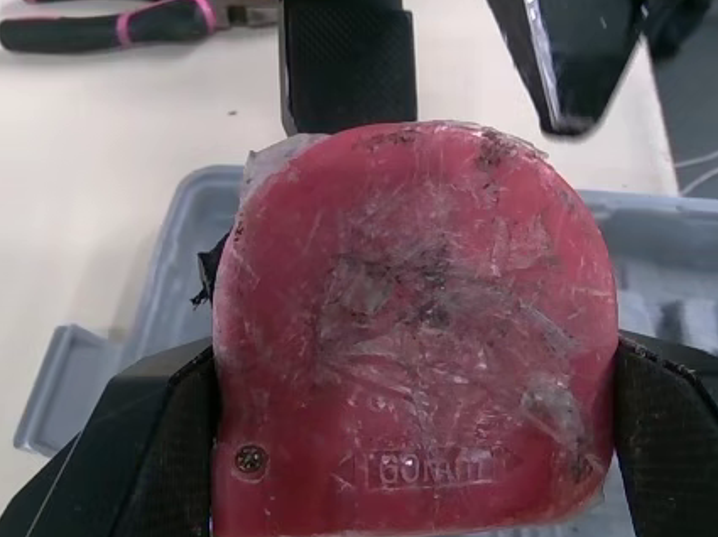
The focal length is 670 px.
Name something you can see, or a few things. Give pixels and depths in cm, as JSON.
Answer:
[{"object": "red tape measure", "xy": [411, 358], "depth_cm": 9.2}]

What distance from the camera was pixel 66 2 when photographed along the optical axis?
339 millimetres

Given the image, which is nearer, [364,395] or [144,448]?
[144,448]

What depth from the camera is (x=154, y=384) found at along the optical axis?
8.3cm

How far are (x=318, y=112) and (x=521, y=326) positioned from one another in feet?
0.236

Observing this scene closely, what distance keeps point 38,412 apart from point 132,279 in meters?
0.070

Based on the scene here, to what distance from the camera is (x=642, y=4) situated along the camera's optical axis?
7.2 centimetres

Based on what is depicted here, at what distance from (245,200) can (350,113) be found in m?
0.057

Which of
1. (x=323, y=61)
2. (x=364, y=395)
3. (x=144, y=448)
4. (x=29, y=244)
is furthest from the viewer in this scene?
(x=29, y=244)

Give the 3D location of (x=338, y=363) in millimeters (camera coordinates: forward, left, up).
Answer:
(91, 3, -13)

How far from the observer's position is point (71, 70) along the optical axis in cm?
31.2

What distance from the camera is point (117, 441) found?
2.78 inches

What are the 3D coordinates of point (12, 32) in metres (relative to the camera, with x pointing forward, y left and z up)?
(0.309, 0.159, 0.108)

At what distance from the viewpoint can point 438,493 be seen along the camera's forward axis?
0.090 meters

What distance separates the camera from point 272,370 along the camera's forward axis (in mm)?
90

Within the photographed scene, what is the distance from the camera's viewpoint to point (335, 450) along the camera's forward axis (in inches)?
3.53

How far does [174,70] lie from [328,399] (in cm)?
26.2

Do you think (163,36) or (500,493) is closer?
(500,493)
